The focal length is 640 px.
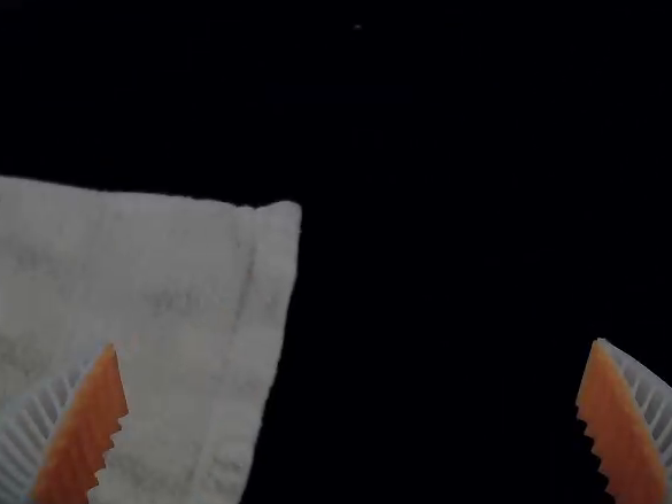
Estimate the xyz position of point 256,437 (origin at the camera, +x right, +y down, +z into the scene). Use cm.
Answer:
(-2.7, 6.4, 20.9)

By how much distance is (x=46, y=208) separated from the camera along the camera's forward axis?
261mm

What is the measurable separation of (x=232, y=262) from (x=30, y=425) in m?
0.150

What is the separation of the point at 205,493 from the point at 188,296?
7.6 centimetres

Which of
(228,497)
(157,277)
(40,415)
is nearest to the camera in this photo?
(40,415)

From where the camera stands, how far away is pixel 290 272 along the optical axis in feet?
0.778

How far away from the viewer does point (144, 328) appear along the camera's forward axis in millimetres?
230

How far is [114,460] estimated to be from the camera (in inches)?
8.09

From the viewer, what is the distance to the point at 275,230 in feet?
0.807

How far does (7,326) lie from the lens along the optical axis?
0.232 m

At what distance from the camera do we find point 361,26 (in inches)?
12.10

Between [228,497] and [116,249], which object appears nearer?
[228,497]

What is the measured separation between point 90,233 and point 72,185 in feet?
0.102

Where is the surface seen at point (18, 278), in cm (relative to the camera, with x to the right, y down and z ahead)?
(-13.8, 1.1, 24.3)

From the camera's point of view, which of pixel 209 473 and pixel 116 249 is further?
pixel 116 249

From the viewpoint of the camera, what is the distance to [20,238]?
25.4 centimetres

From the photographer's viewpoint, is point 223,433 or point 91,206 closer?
point 223,433

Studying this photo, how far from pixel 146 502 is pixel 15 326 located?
95mm

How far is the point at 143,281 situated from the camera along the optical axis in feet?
0.789

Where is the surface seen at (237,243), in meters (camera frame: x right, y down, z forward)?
(-0.038, -0.003, 0.246)

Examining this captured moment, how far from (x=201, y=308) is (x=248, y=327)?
2.0cm

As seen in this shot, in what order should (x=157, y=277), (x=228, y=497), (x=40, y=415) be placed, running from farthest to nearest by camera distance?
1. (x=157, y=277)
2. (x=228, y=497)
3. (x=40, y=415)

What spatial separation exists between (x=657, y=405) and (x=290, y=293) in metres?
0.155
